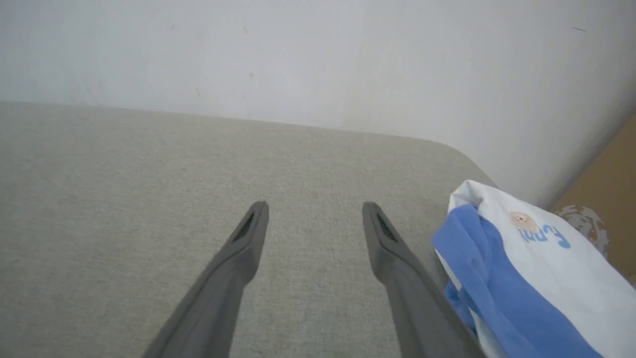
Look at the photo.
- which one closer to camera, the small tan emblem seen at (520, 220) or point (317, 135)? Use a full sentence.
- Of the small tan emblem seen at (520, 220) and point (317, 135), nearest the camera position is the small tan emblem seen at (520, 220).
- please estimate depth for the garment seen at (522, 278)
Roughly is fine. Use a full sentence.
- In this image, the depth of the garment seen at (522, 278) is roughly 16 cm.
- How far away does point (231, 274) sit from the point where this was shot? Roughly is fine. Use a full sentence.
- Point (231, 274) appears at a camera distance of 8 cm.
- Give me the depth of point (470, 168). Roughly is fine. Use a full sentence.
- Point (470, 168) sits 39 cm from the camera.
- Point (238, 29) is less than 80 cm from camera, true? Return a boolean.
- true
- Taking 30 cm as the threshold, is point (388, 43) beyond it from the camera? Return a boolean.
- true
